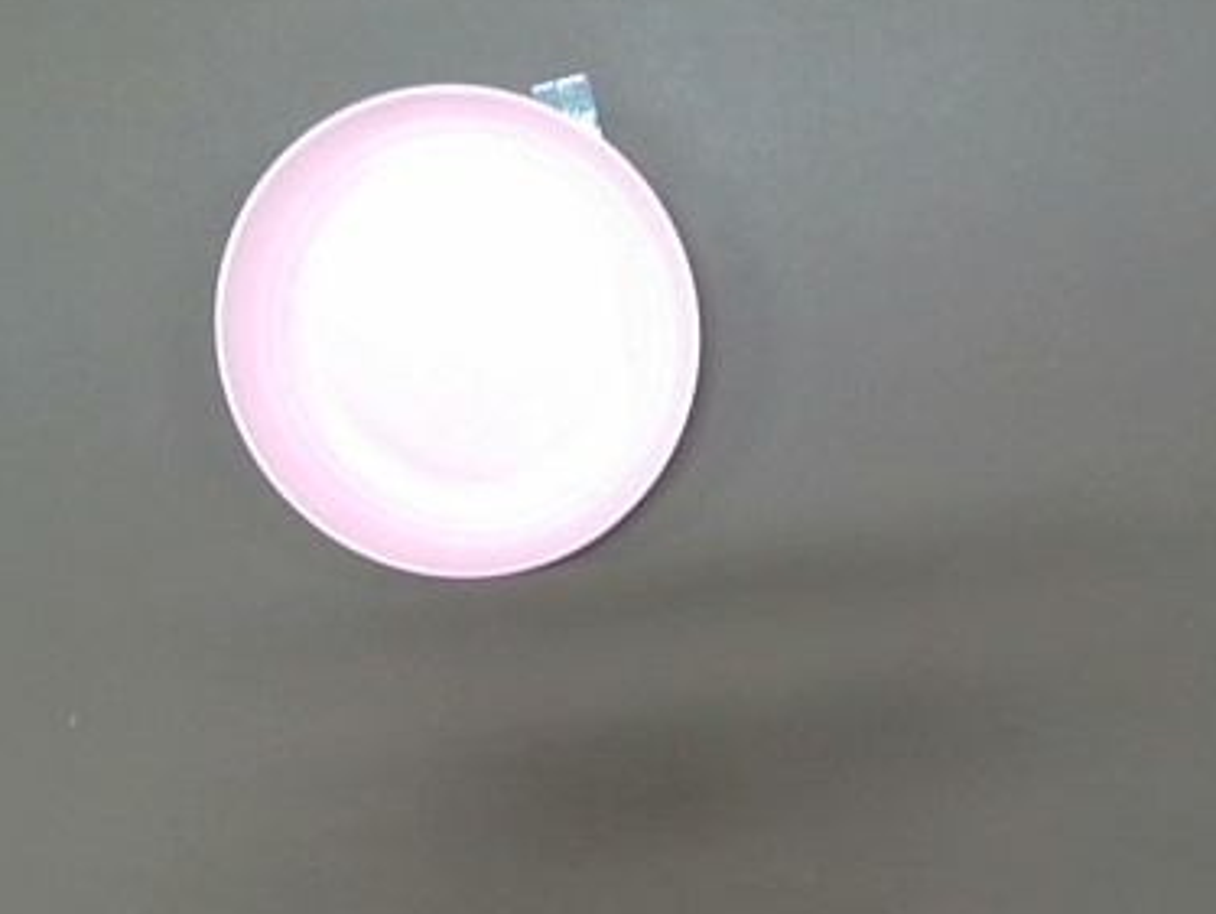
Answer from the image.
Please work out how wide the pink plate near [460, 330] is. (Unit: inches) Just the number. 7.5
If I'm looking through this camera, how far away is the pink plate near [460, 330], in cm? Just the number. 52.0
